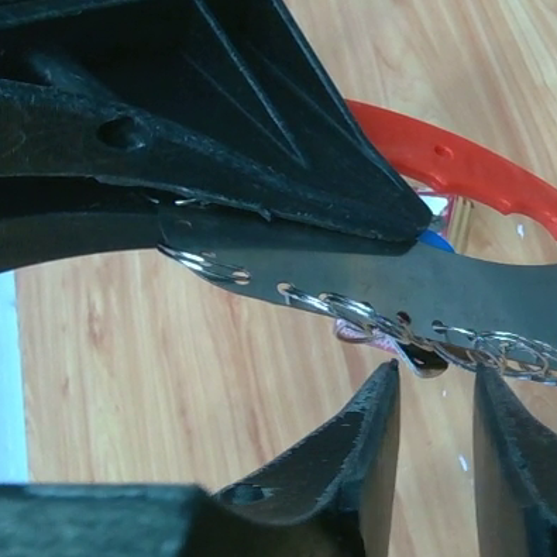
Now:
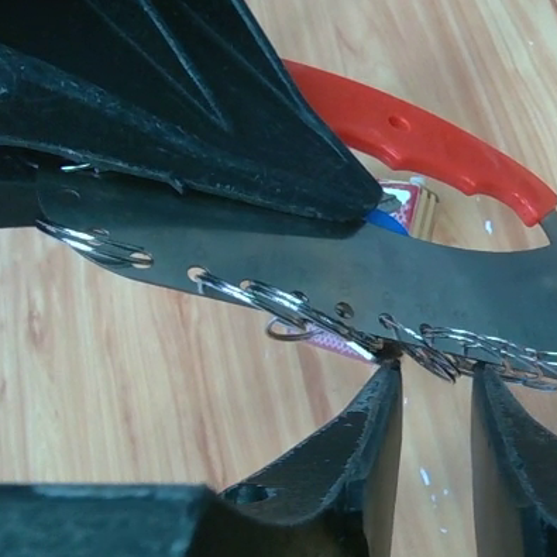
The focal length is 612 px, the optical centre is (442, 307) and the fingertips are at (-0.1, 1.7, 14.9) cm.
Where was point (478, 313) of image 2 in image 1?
[516, 320]
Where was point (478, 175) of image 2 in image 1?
[514, 197]
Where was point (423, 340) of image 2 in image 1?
[469, 343]
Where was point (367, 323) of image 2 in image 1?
[422, 328]
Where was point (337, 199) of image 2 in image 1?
[395, 223]
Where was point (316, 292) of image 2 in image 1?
[379, 303]
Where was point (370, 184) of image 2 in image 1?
[422, 208]
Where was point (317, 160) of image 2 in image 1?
[378, 189]
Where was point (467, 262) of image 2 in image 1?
[506, 275]
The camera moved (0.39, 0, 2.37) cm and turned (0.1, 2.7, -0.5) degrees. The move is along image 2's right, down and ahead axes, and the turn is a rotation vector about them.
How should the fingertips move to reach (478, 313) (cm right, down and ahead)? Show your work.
In image 1: (516, 320)
Lens distortion: small
With the camera's turn undone = (516, 320) rotated by (-0.1, -2.7, 0.5) degrees = (487, 322)
Parallax in x = 487 − 478 = 9 px, too small to triangulate
Estimated depth ≈ 15.4 cm
Right of the camera = (x − centre x) × depth / focal length = (478 − 442) × 15.4 / 612 = 0.9 cm
Down from the camera = (y − centre y) × depth / focal length = (313 − 307) × 15.4 / 612 = 0.2 cm
From the fingertips = (right, down, depth) − fingertips = (0.9, 0.2, 15.4) − (-0.1, 1.7, 14.9) = (1.0, -1.5, 0.5) cm
Between the fingers? no
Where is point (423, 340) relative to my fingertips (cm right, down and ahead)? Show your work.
In image 1: (469, 343)
Lens distortion: small
With the camera's turn undone = (469, 343) rotated by (-0.1, -2.7, 0.5) degrees = (440, 344)
Parallax in x = 440 − 423 = 17 px
Pixels from centre = 440 − 442 = -2 px
Depth = (focal length × move right − pixels from centre × move ahead) / parallax = (612 × 0.39 − (-2) × 2.37) / 17 = (238.68 − (-4.74)) / 17 = 243.42 / 17 = 14.3 cm
Right of the camera = (x − centre x) × depth / focal length = (423 − 442) × 14.3 / 612 = -0.4 cm
Down from the camera = (y − centre y) × depth / focal length = (340 − 307) × 14.3 / 612 = 0.8 cm
From the fingertips = (right, down, depth) − fingertips = (-0.4, 0.8, 14.3) − (-0.1, 1.7, 14.9) = (-0.3, -0.9, -0.6) cm
Between the fingers? maybe
